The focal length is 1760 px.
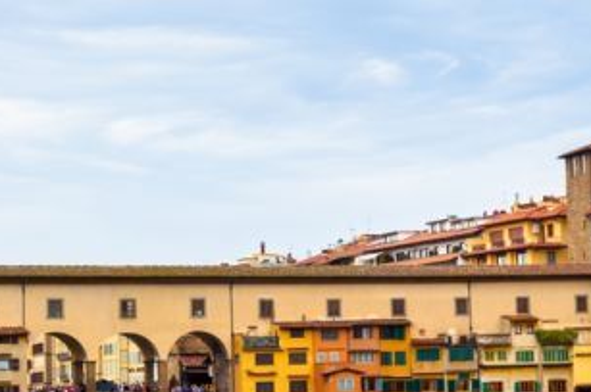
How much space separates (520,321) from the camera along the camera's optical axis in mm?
69063

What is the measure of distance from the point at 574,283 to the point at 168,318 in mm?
16846

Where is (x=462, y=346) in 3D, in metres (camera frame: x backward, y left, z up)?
(-67.59, -6.43, -5.81)

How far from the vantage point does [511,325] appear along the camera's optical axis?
69.0m

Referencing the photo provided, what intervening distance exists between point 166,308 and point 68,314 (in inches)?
147

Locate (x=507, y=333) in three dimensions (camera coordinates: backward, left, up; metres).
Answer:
(-68.48, -8.25, -5.37)

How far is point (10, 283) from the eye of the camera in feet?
210

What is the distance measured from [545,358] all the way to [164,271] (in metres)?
15.0

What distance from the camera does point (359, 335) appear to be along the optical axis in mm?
66458

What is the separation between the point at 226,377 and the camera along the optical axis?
215 ft

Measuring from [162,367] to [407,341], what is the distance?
30.3 feet

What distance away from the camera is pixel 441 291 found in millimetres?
69183

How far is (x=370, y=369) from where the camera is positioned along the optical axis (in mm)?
65941

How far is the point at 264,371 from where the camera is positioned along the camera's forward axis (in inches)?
2549

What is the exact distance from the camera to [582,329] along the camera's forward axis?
228ft

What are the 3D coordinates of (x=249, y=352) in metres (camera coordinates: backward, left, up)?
(-64.77, 1.68, -5.73)

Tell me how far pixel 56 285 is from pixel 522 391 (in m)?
18.1
